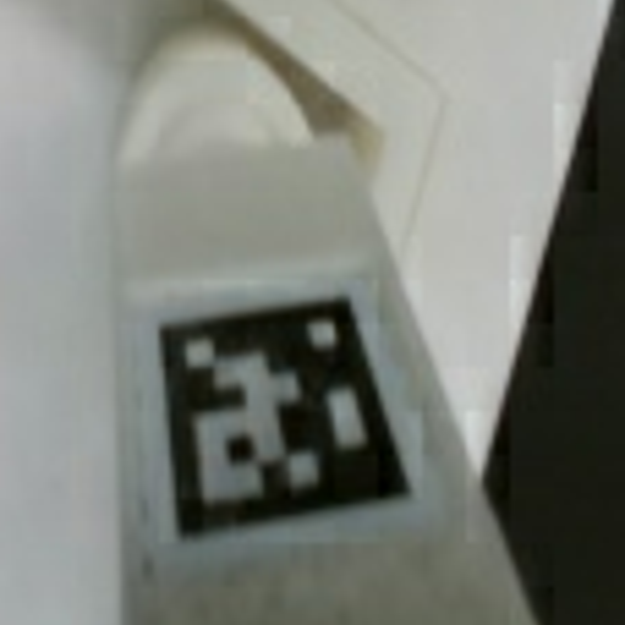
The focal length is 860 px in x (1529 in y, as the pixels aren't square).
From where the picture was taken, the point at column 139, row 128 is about 122 mm away.
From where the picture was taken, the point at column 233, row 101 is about 125 mm away.
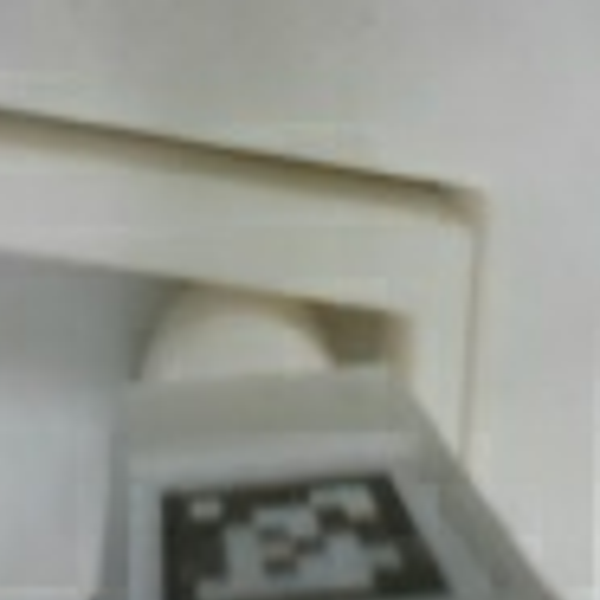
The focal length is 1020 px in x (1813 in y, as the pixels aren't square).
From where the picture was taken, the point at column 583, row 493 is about 127 mm away.
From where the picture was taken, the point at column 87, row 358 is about 147 mm away.
